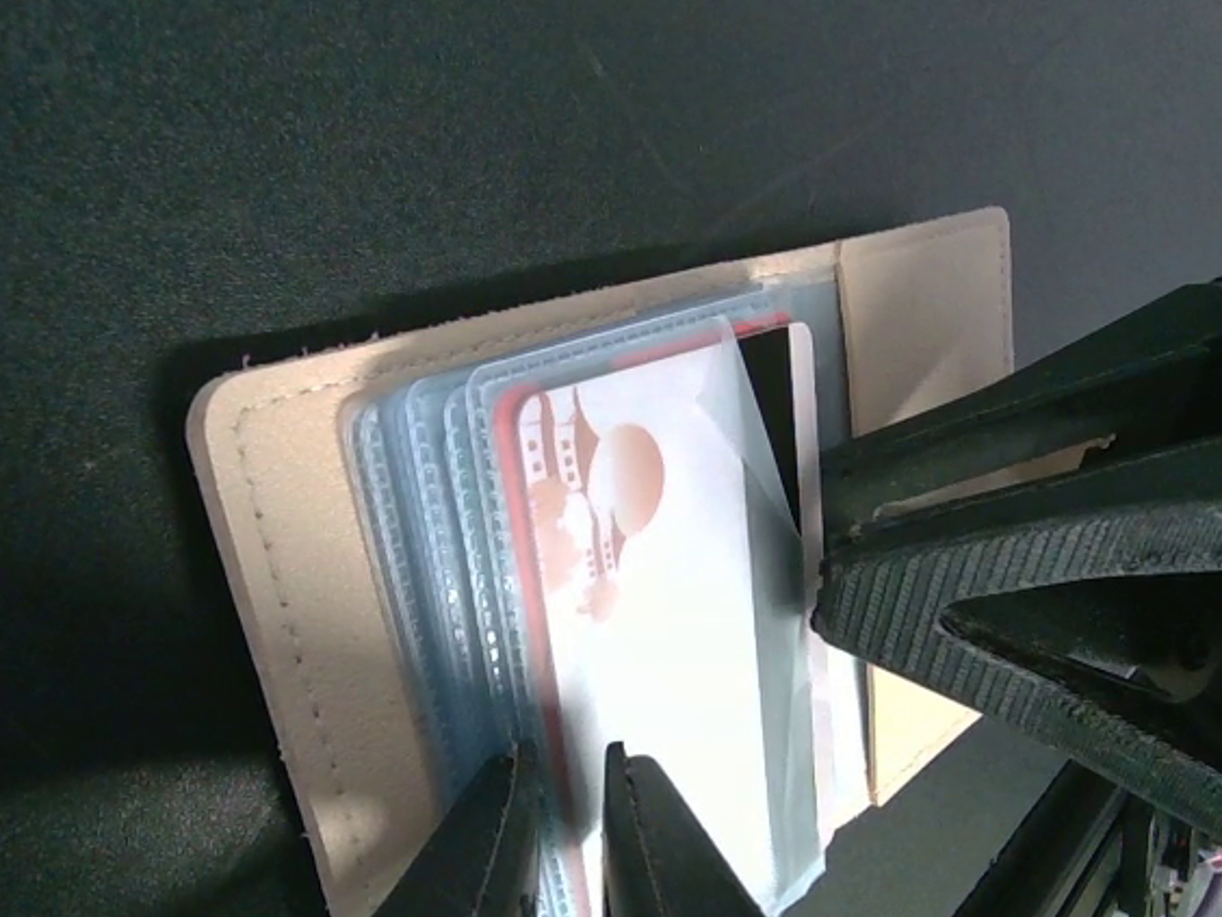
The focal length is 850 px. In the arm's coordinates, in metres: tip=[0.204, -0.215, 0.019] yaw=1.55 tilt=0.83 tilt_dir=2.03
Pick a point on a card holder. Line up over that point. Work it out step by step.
Card holder: at (926, 282)
Going straight down, the gripper lands at: (568, 798)
Error right in the picture: about 0.088 m
Error up in the picture: about 0.067 m
Picture right, in the arm's axes = (cos(yaw), sin(yaw)) = (cos(1.55), sin(1.55)) = (0.021, 1.000)
Picture up, in the arm's axes = (-sin(yaw), cos(yaw)) = (-1.000, 0.021)
Move = error right * picture right + error up * picture up = 0.088 * (0.021, 1.000) + 0.067 * (-1.000, 0.021) = (-0.065, 0.089) m
Target = tip + move = (0.204, -0.215) + (-0.065, 0.089) = (0.139, -0.126) m
Length of the move = sqrt((-0.065)^2 + 0.089^2) = 0.110 m
Lined up already (within 0.02 m)? 0.110 >= 0.02, so no
